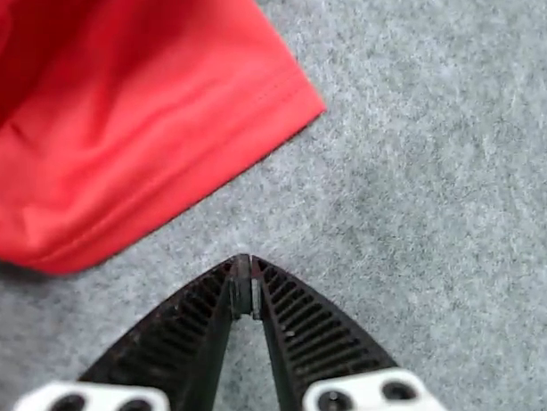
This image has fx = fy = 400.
<question>Is the spot at pixel (406, 25) less than 7 centimetres away from where the picture was taken? Answer in JSON.</question>
<answer>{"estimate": false}</answer>
<question>Is the spot at pixel (406, 316) less than 8 centimetres away from where the picture was taken? Answer in JSON.</question>
<answer>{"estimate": false}</answer>
<question>Is the spot at pixel (485, 160) less than 40 centimetres away from where the picture was taken? Answer in JSON.</question>
<answer>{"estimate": true}</answer>
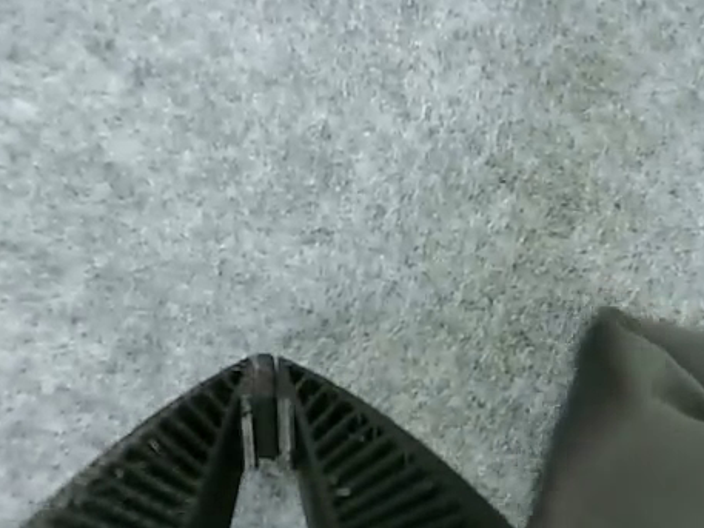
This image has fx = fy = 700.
<question>Is the spot at pixel (579, 457) less than 5.8 centimetres away from where the picture was taken? Answer in JSON.</question>
<answer>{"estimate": false}</answer>
<question>Is the spot at pixel (689, 516) less than 7 centimetres away from where the picture was taken? Answer in JSON.</question>
<answer>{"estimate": false}</answer>
<question>Is the spot at pixel (322, 276) less than 6 centimetres away from where the picture was taken? Answer in JSON.</question>
<answer>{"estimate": false}</answer>
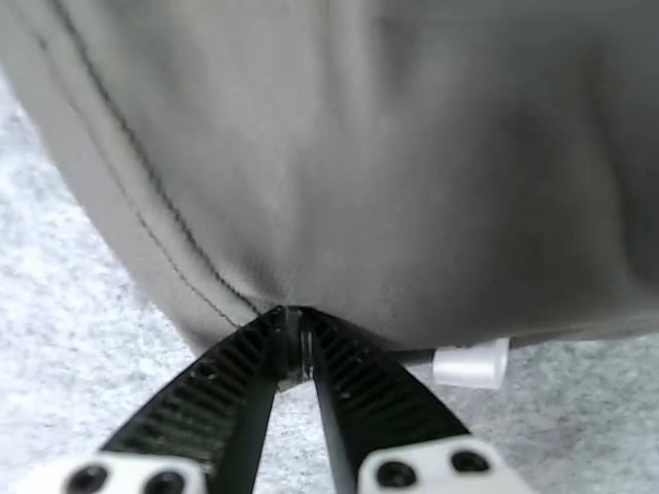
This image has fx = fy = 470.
<question>Is the spot at pixel (492, 399) less than 6 centimetres away from where the picture was taken? Answer in JSON.</question>
<answer>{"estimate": false}</answer>
<question>Is the spot at pixel (373, 372) less than 30 centimetres away from where the picture was taken? Answer in JSON.</question>
<answer>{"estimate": true}</answer>
<question>Is the spot at pixel (351, 309) less than 10 centimetres away from where the picture was taken? Answer in JSON.</question>
<answer>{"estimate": false}</answer>
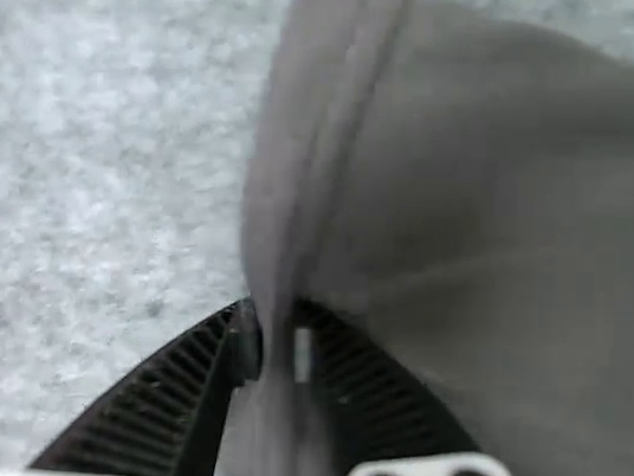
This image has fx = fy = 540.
<question>Is the spot at pixel (489, 298) less than 8 centimetres away from where the picture was taken? Answer in JSON.</question>
<answer>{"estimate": false}</answer>
<question>Is the spot at pixel (503, 371) less than 27 centimetres away from where the picture was taken? Answer in JSON.</question>
<answer>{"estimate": true}</answer>
<question>Is the spot at pixel (631, 205) less than 29 centimetres away from where the picture was taken? Answer in JSON.</question>
<answer>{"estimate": true}</answer>
